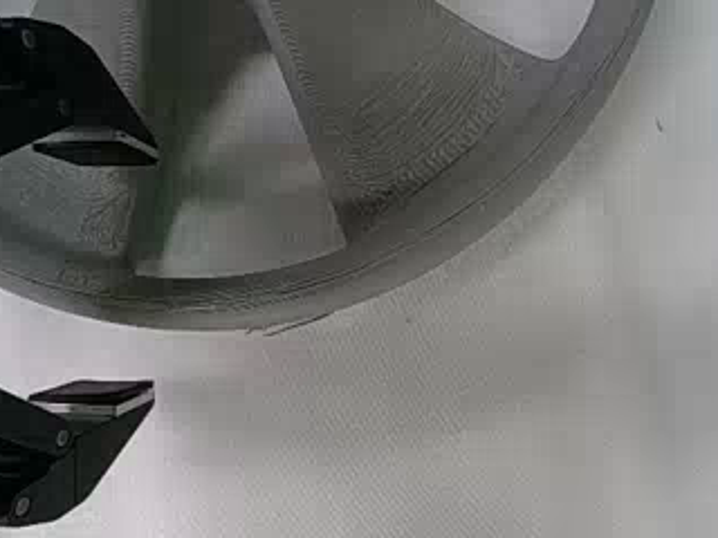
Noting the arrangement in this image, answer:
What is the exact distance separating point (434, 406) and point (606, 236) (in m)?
0.087

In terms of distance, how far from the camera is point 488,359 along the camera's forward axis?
0.172m

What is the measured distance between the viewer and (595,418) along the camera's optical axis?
0.167 meters

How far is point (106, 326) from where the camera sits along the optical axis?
186mm

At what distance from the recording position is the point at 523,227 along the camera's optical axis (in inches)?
6.92

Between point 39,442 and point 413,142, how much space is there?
134 millimetres

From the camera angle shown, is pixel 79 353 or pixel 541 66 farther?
pixel 79 353

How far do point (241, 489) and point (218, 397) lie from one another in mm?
34

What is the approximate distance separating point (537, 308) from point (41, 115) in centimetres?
15.7

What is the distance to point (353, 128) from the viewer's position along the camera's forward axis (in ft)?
0.565

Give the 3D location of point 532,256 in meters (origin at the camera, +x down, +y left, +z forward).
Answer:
(-0.004, -0.063, 0.174)

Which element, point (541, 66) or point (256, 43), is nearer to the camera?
point (541, 66)

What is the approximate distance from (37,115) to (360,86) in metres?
0.102

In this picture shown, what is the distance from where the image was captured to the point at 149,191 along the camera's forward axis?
0.185m

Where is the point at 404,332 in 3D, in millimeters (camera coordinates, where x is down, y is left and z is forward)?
(23, -17, 176)

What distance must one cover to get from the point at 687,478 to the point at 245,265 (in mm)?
173

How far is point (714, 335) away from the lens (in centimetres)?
16.6

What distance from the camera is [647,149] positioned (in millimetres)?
174

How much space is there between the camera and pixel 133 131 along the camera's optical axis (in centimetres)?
13.6

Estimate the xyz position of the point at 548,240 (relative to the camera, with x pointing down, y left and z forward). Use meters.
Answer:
(-0.010, -0.069, 0.174)

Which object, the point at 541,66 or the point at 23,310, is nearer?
the point at 541,66
